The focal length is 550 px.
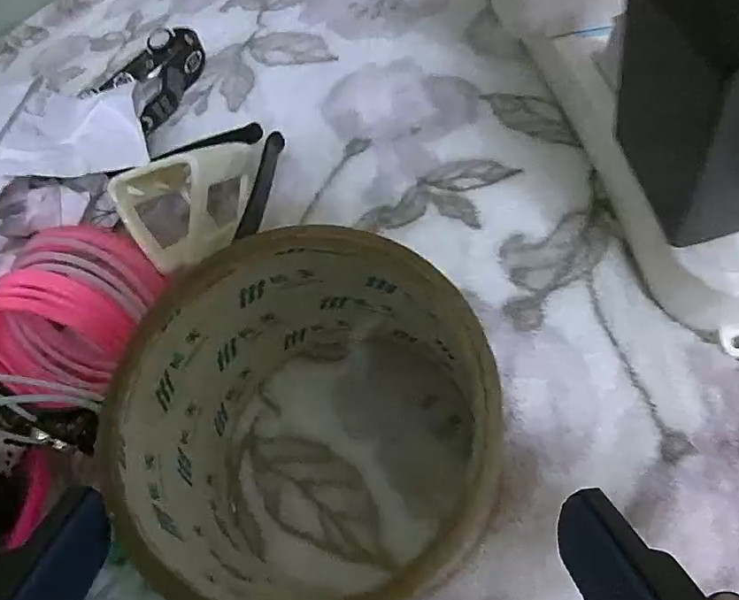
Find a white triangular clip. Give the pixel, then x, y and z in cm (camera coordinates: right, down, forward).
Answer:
(188, 202), at (-5.3, -2.9, 15.1)

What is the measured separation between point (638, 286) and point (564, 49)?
8.3cm

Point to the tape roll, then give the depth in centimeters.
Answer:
(303,432), 15.2 centimeters

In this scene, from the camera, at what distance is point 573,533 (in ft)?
0.325

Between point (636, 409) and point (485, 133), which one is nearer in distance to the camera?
point (636, 409)

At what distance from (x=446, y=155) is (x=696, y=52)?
11.2cm

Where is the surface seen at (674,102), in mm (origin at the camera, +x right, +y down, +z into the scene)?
(62, -41, 93)

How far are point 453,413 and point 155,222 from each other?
0.332 feet

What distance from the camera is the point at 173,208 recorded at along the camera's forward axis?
0.150m

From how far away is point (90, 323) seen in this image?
0.135m

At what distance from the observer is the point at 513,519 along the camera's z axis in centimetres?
12.8

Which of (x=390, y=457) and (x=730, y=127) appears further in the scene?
(x=390, y=457)

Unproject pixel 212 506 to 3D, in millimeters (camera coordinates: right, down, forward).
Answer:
(-43, 57, 137)

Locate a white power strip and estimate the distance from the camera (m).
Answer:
(711, 280), 0.121 m

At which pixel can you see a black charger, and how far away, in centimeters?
(727, 105), 7.7 centimeters

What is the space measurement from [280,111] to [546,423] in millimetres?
159

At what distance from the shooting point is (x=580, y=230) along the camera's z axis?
0.159 metres

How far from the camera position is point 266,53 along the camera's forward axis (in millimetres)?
238

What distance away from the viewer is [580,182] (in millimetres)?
167

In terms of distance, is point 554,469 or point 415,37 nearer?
point 554,469

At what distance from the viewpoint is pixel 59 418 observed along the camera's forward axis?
0.145 m
